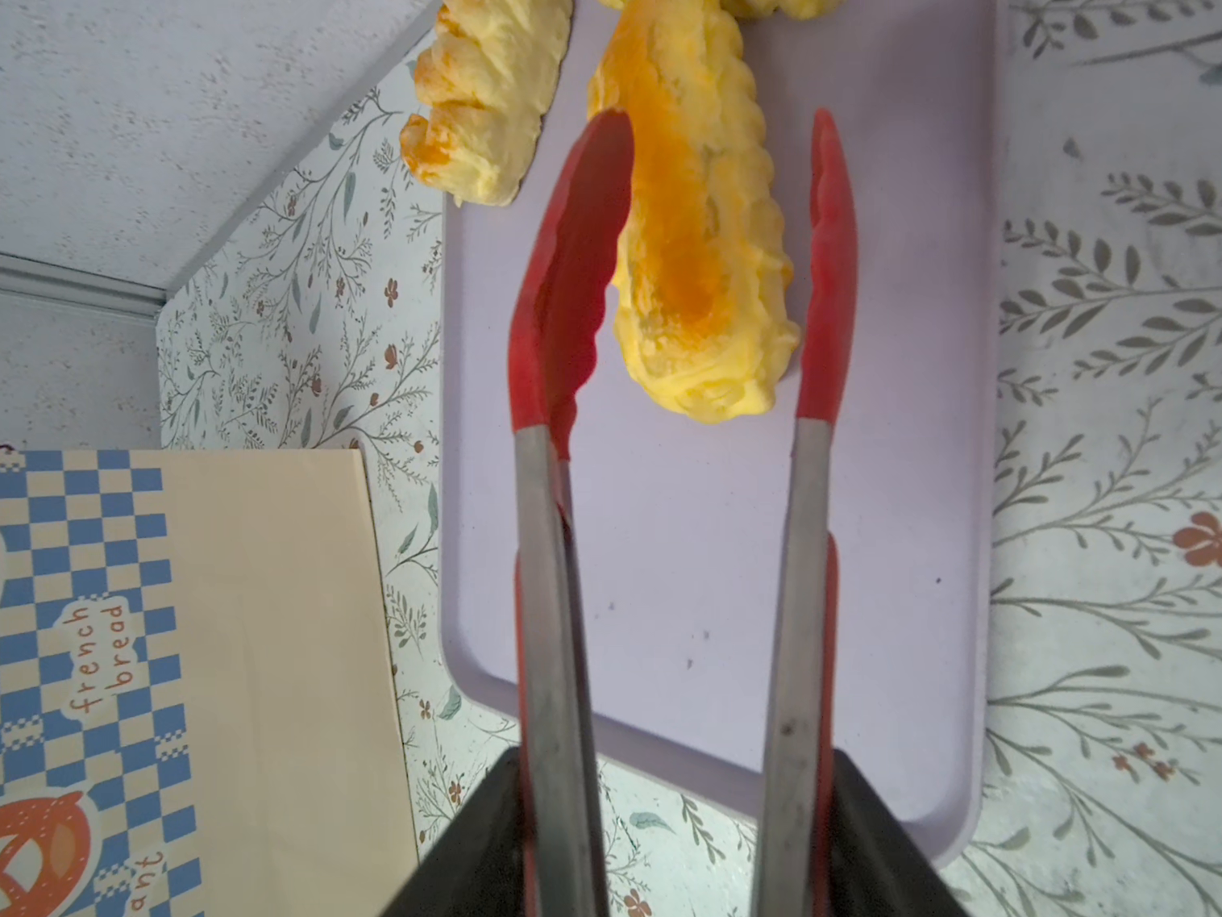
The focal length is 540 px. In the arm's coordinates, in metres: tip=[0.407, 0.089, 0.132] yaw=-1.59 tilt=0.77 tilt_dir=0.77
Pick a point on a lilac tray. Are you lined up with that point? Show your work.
Lilac tray: at (678, 489)
Spot straight below the gripper: (670, 779)
Gap right in the picture: about -0.073 m
Gap up in the picture: about 0.050 m
Picture right, in the arm's axes = (cos(yaw), sin(yaw)) = (cos(-1.59), sin(-1.59)) = (-0.019, -1.000)
Picture up, in the arm's axes = (-sin(yaw), cos(yaw)) = (1.000, -0.019)
Move = gap right * picture right + gap up * picture up = -0.073 * (-0.019, -1.000) + 0.050 * (1.000, -0.019) = (0.051, 0.072) m
Target = tip + move = (0.407, 0.089) + (0.051, 0.072) = (0.458, 0.161) m
Length of the move = sqrt(0.051^2 + 0.072^2) = 0.088 m
Lined up (within 0.02 m)? 0.088 >= 0.02, so no
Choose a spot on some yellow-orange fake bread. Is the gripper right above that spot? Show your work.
Yellow-orange fake bread: at (484, 75)
Spot straight below the gripper: (670, 779)
Gap right in the picture: about -0.147 m
Gap up in the picture: about 0.225 m
Picture right, in the arm's axes = (cos(yaw), sin(yaw)) = (cos(-1.59), sin(-1.59)) = (-0.019, -1.000)
Picture up, in the arm's axes = (-sin(yaw), cos(yaw)) = (1.000, -0.019)
Move = gap right * picture right + gap up * picture up = -0.147 * (-0.019, -1.000) + 0.225 * (1.000, -0.019) = (0.228, 0.143) m
Target = tip + move = (0.407, 0.089) + (0.228, 0.143) = (0.635, 0.232) m
Length of the move = sqrt(0.228^2 + 0.143^2) = 0.269 m
Lined up (within 0.02 m)? 0.269 >= 0.02, so no
